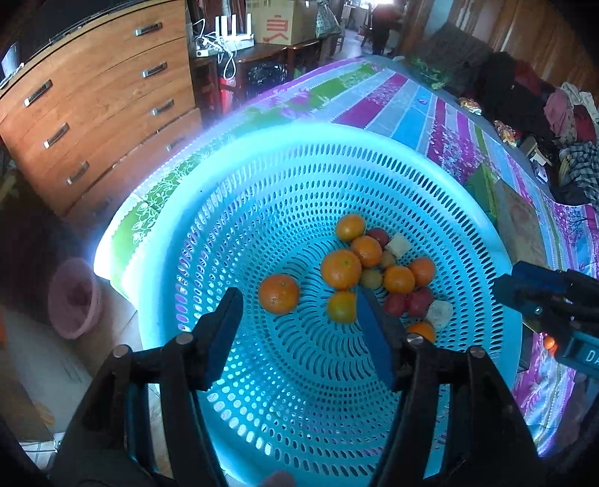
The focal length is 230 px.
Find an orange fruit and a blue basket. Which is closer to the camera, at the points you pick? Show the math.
Orange fruit: at (279, 290), depth ≈ 21.0 cm
Blue basket: at (300, 401), depth ≈ 17.7 cm
Depths: 17.7 < 21.0
Closer: blue basket
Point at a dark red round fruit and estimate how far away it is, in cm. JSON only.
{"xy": [396, 305], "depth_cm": 22.8}
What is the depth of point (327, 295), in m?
0.25
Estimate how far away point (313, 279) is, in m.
0.26
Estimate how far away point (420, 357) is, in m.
0.06
